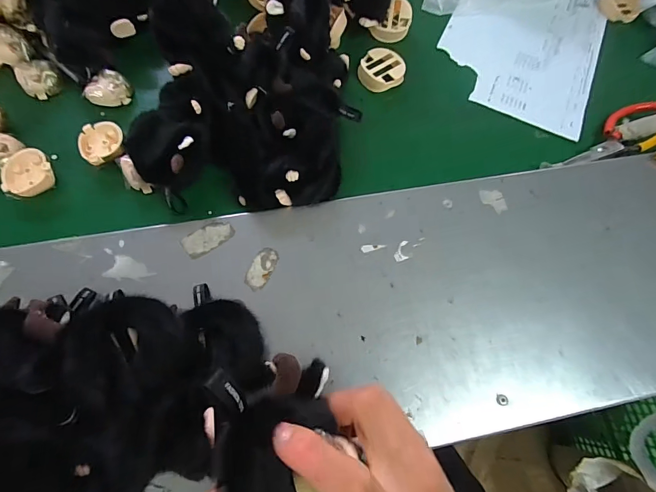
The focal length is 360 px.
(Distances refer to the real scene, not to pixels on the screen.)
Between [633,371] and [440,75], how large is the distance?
0.39 m

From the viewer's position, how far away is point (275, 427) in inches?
6.74

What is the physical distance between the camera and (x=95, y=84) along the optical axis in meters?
0.42

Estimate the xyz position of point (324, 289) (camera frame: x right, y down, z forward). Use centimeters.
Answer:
(-0.3, 4.1, 34.0)

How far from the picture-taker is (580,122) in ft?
1.50

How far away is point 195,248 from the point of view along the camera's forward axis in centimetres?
34.7

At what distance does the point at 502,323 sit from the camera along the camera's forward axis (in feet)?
1.11

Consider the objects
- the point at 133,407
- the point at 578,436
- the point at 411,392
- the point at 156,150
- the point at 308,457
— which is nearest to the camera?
the point at 308,457

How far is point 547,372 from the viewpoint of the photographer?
324 mm

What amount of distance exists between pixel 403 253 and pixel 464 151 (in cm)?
17.2

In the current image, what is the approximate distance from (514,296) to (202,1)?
433 mm

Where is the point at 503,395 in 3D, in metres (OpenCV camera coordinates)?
(0.153, 0.130, 0.317)

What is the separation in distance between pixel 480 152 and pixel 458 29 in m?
0.20

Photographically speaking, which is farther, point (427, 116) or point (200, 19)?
point (427, 116)

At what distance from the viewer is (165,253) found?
0.34 metres

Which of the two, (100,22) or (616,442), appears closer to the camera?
(100,22)

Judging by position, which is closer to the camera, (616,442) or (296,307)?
(296,307)

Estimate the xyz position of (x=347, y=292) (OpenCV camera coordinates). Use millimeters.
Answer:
(19, 44, 341)

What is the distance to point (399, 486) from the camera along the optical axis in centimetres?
18.1

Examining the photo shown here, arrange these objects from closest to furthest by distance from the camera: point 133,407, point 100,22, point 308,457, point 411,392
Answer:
point 308,457, point 133,407, point 411,392, point 100,22

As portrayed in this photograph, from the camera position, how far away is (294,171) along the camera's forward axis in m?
0.34

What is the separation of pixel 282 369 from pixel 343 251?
0.18 metres

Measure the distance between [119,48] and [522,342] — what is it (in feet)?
1.83
